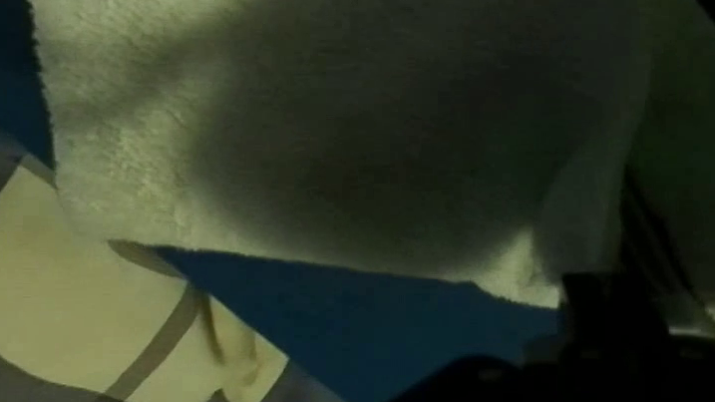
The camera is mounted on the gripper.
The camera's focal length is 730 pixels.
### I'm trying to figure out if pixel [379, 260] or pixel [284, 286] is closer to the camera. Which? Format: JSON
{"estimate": "pixel [379, 260]"}

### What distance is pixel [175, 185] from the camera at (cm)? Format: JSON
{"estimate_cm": 18.9}

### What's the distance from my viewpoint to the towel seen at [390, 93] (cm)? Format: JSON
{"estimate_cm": 17.6}

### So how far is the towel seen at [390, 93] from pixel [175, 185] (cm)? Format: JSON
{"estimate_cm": 5.8}

